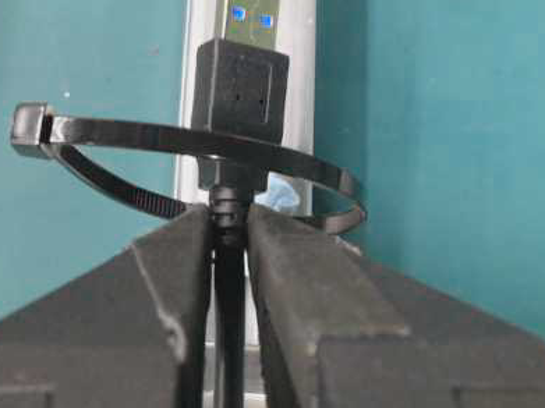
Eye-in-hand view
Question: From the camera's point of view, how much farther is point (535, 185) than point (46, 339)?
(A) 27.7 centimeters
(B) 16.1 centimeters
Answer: B

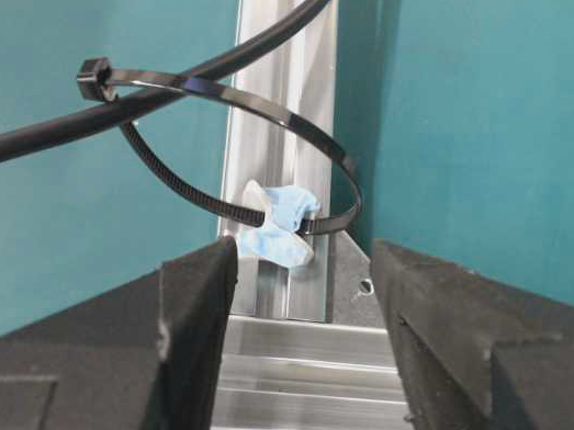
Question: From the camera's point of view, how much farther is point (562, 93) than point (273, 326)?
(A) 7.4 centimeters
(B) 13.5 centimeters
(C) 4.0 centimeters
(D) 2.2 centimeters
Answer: A

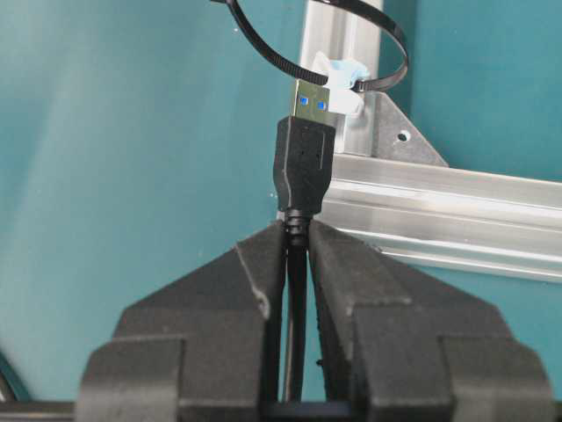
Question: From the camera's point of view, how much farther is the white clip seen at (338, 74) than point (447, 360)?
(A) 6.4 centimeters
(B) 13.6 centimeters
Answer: B

